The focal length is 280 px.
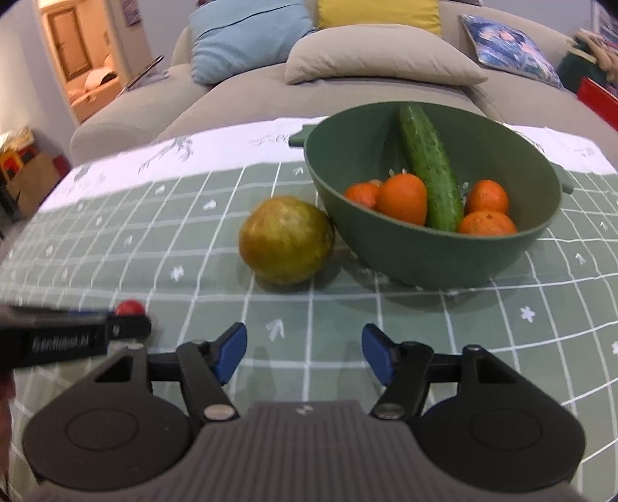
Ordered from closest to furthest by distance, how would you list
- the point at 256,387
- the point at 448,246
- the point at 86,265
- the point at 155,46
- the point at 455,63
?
1. the point at 448,246
2. the point at 256,387
3. the point at 86,265
4. the point at 455,63
5. the point at 155,46

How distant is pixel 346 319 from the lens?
0.643ft

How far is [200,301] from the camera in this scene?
22.3 cm

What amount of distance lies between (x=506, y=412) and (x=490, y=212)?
0.536ft

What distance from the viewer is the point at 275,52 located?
2.485 ft

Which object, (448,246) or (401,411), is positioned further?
(448,246)

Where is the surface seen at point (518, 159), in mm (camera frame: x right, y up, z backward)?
(192, 91, -196)

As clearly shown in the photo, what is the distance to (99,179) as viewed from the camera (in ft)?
1.46

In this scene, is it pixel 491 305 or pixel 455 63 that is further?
pixel 455 63

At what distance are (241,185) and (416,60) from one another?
48.2cm

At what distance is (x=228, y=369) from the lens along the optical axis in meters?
0.10

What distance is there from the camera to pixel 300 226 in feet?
0.59

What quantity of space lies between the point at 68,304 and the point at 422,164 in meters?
0.38

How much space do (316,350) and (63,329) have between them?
5.92 inches

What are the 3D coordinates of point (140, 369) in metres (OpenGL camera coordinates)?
(-0.048, -0.032, -0.071)

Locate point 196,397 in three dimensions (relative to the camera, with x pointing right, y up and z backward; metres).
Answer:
(-0.026, -0.033, -0.062)

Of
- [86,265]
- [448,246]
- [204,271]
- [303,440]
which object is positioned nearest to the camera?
[303,440]

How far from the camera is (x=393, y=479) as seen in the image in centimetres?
3.6

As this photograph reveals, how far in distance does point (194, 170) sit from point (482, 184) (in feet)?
1.18

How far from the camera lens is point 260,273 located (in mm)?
199

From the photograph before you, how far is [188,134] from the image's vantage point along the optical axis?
1.633 ft

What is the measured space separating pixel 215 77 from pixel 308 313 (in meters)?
0.92

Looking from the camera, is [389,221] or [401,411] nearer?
[401,411]
